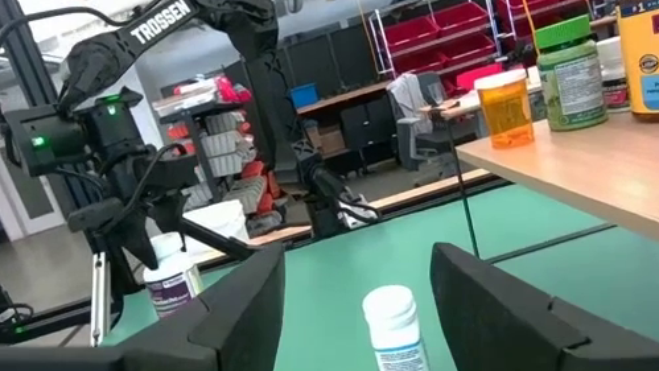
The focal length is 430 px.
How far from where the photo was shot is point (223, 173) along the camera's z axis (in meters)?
2.739

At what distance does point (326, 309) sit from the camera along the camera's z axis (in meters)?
0.510

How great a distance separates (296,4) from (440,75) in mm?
1683

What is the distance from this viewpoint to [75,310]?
26.78 inches

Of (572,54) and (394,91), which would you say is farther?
(394,91)

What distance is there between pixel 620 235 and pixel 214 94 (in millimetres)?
2553

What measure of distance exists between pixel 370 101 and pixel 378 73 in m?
0.325

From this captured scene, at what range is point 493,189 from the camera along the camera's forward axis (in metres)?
0.739

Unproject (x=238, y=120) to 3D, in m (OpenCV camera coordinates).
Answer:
(-0.632, -0.447, 2.937)

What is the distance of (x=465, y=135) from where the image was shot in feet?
9.842

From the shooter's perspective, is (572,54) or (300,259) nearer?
(572,54)

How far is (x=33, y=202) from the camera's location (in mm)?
4311

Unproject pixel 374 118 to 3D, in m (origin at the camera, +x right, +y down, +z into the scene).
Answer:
(0.384, -0.580, 3.703)

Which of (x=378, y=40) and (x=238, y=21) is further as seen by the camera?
(x=378, y=40)

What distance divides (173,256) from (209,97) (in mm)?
2322

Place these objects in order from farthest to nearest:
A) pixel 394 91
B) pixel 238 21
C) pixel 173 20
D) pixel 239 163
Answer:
pixel 394 91 > pixel 239 163 > pixel 238 21 > pixel 173 20

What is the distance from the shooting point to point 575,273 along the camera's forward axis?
1.443 ft

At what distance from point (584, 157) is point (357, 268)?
0.343 meters

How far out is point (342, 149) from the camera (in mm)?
3972

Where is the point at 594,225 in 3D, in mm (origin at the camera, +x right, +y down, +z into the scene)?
(318, 48, 520)

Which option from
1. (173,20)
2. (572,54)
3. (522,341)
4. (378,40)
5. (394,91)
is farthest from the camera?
(378,40)

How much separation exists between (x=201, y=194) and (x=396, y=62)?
7.275 feet

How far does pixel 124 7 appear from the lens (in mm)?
3932
